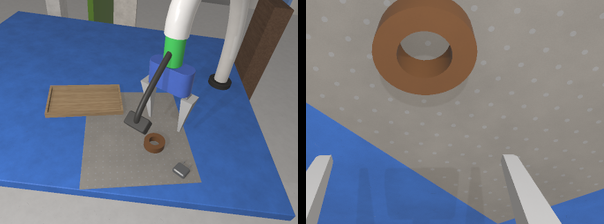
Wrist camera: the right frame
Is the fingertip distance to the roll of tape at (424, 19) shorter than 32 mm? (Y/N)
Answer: N.
